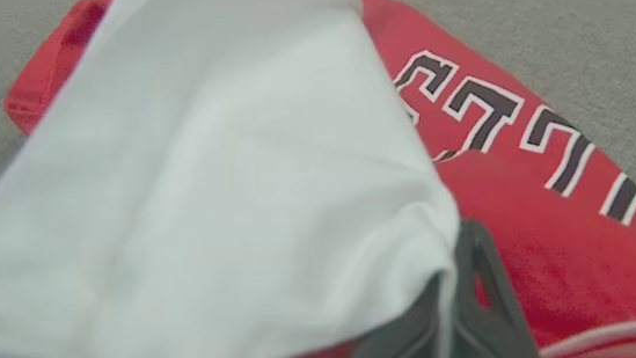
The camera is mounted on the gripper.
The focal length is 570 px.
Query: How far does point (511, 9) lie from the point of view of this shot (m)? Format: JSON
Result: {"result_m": 0.254}
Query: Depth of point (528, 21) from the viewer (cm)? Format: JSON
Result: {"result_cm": 24.3}
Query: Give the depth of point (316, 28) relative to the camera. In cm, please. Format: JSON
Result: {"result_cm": 17.4}
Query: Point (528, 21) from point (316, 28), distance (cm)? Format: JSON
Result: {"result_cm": 11.9}
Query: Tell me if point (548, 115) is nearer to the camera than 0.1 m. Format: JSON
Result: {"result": false}
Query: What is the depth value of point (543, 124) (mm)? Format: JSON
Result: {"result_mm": 180}
